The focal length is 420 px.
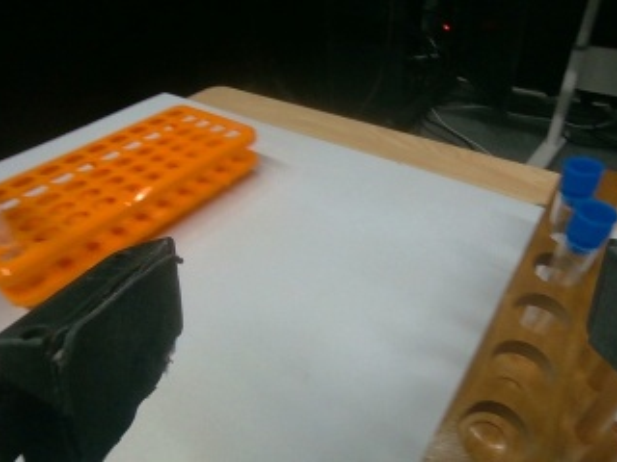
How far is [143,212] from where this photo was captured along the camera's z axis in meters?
0.358

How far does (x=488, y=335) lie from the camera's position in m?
0.165

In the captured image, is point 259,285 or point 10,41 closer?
point 259,285

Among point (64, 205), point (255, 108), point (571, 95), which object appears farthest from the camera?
point (571, 95)

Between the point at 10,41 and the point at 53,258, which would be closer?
the point at 53,258

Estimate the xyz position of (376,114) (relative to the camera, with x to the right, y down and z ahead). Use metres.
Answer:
(0.274, -0.461, 1.637)

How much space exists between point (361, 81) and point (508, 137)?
0.679 meters

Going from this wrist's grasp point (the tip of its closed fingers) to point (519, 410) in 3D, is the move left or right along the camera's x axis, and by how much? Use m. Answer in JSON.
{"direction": "right", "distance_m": 0.056}

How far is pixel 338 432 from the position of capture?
227 mm

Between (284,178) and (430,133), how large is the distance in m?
1.503

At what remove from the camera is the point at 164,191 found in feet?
1.162

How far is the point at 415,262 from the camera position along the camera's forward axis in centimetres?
31.8

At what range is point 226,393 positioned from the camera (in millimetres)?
253

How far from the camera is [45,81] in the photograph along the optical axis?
1.078 m

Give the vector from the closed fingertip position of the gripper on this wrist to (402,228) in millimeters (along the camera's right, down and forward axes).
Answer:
(63, -11, 240)

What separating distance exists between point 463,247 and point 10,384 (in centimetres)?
31.5

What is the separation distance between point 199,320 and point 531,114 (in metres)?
1.973

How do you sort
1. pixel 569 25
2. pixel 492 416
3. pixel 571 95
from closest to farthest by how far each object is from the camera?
pixel 492 416, pixel 571 95, pixel 569 25

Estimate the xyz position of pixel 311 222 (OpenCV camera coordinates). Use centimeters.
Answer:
(0.4, -0.8, 37.0)

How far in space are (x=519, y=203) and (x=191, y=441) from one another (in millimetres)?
317

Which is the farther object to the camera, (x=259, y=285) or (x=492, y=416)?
(x=259, y=285)

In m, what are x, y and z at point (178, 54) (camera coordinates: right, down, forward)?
(-0.420, -0.574, 1.392)

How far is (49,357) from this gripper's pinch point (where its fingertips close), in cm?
7.6

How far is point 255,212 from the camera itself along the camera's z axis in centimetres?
38.8

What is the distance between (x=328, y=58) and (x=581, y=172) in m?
1.491

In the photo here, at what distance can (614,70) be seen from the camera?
51.95 inches

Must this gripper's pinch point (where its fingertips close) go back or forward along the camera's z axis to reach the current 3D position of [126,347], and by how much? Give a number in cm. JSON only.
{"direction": "back", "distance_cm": 4.2}
